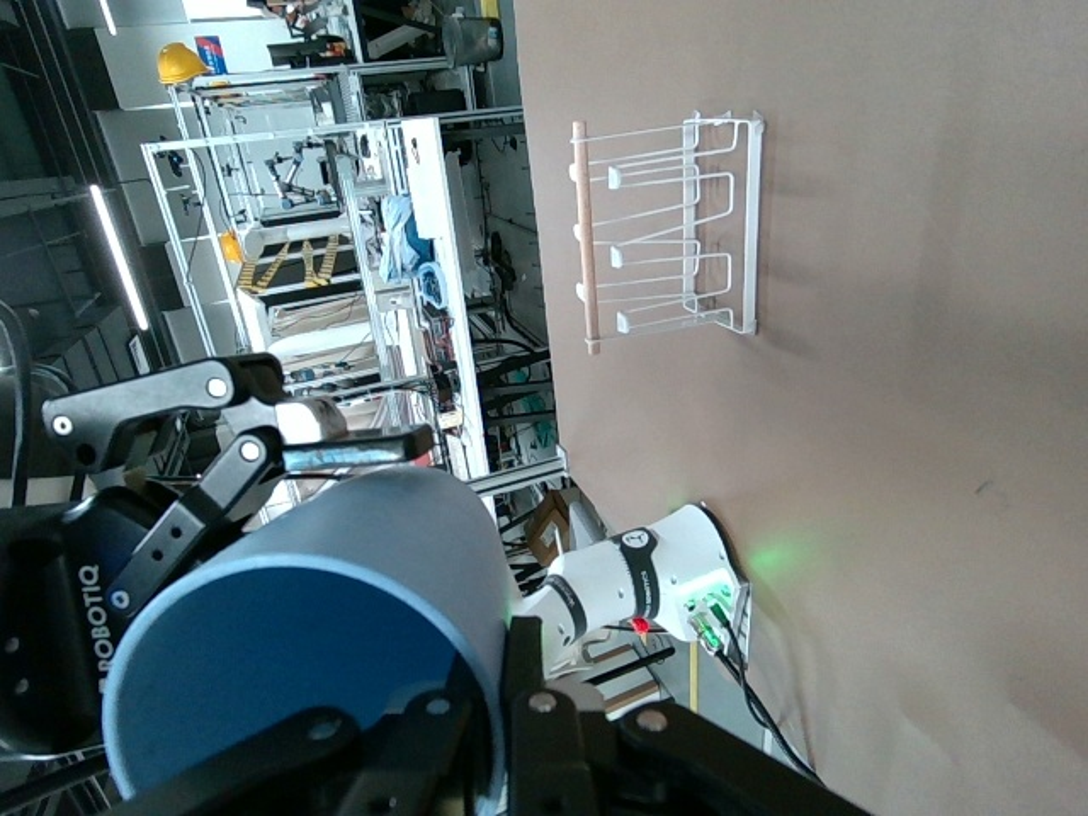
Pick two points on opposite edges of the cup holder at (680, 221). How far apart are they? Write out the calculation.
Actual span ≈ 25.7 cm
Edges: (666, 126), (675, 328)
Span in pixels = sqrt((675 - 666)^2 + (328 - 126)^2) = 202 px
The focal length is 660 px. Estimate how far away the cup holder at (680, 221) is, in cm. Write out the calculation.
Depth = focal length * actual span / span in pixels = 660 * 25.7 / 202 = 84.0 cm
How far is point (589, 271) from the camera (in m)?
0.757
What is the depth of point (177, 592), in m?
0.125
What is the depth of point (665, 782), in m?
0.101
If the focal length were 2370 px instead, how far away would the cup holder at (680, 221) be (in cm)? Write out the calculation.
Depth = focal length * actual span / span in pixels = 2370 * 25.7 / 202 = 301.5 cm
